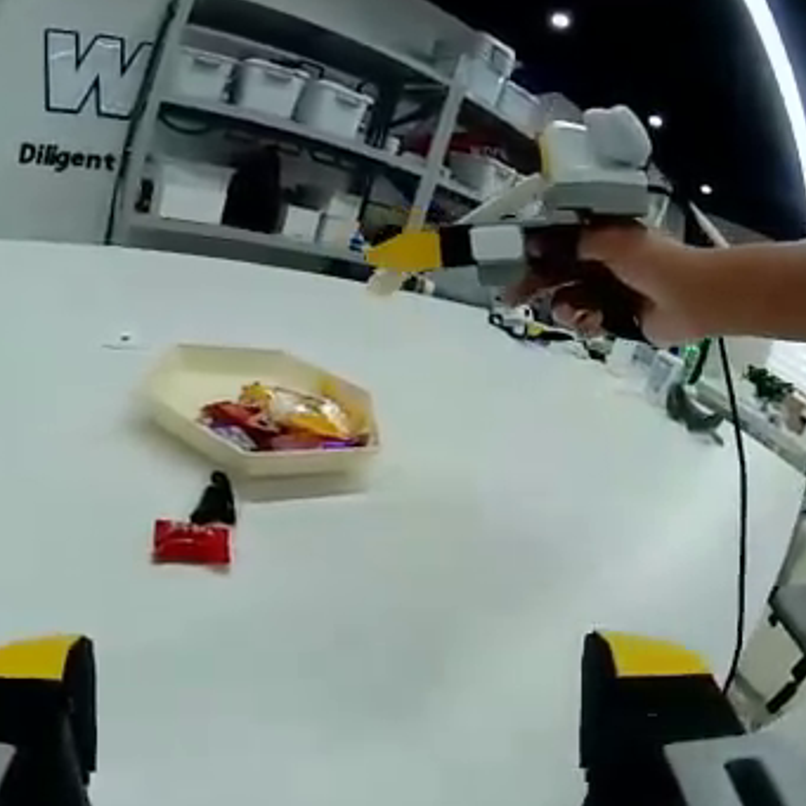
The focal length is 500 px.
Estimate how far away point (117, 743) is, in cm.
15.7
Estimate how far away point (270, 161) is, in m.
2.498
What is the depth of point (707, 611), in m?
0.344
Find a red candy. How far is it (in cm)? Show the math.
Position in the image: (180, 542)
Edge pixels: (155, 540), (229, 545)
Size in the image = √((229 - 155)² + (545 - 540)²) = 74 px
Actual size ≈ 4.2 cm
Depth = focal length · actual size / size in the image = 500 · 4.2 / 74 = 28.4 cm
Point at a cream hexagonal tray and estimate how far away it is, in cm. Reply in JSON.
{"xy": [192, 377], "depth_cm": 47.1}
